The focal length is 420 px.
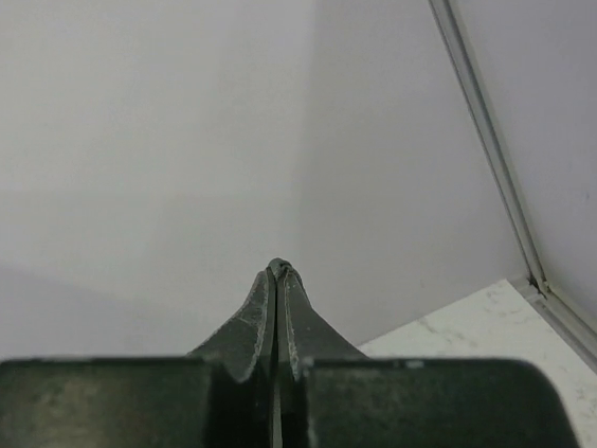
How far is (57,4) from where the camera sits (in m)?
0.61

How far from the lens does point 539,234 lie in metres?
0.78

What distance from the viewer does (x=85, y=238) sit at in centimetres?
78.1

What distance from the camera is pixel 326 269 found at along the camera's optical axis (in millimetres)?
848

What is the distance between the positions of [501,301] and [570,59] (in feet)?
1.71

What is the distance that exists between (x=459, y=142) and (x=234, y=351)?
755mm

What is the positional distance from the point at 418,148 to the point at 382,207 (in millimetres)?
125

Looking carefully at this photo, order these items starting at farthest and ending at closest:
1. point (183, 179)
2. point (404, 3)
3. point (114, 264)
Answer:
point (114, 264) > point (183, 179) > point (404, 3)

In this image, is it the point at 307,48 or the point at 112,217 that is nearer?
the point at 307,48

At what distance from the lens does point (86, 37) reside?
24.87 inches

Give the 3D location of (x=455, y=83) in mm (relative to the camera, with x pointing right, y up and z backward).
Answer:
(265, 238, -705)

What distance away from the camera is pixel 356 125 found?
0.73m

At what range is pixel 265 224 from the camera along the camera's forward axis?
79.5 centimetres

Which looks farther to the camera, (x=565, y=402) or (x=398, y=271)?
(x=398, y=271)

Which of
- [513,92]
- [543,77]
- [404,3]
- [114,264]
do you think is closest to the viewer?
[543,77]

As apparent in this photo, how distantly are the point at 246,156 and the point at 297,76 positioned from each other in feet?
0.53

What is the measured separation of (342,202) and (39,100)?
1.810 feet

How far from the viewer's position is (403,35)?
0.67 m

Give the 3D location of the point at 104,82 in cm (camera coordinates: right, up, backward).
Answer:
(-31.8, 23.3, -66.2)

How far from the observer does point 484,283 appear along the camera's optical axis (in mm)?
887

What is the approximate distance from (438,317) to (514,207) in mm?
274

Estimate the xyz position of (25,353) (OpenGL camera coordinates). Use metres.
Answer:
(-0.611, -0.290, -0.894)

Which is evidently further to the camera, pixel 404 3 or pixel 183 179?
pixel 183 179
